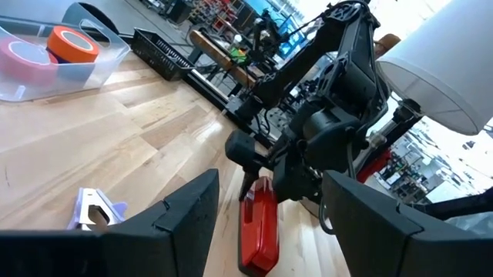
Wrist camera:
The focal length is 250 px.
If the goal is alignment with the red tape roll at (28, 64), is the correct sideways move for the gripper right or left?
left

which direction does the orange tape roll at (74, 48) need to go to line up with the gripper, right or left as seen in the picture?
right

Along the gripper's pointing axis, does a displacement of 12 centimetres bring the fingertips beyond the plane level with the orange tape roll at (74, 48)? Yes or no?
no

